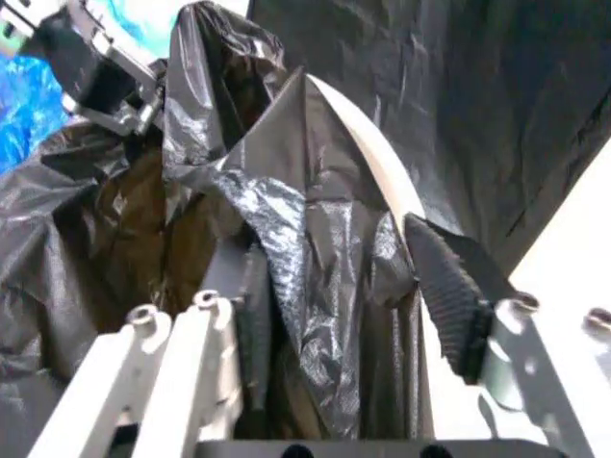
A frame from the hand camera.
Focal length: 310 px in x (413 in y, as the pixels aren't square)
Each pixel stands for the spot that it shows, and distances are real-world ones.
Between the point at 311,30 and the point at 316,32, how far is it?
0.5 cm.

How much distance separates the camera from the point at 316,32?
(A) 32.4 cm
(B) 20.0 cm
A

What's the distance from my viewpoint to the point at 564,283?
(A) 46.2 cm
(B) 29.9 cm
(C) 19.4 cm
B

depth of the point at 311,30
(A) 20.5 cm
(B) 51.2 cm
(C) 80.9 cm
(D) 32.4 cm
D

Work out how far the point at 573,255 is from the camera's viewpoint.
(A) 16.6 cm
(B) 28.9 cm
B

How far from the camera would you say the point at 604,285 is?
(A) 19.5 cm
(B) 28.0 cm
B

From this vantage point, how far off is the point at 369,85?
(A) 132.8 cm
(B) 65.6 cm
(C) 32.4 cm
C

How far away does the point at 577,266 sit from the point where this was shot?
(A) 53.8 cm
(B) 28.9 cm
B

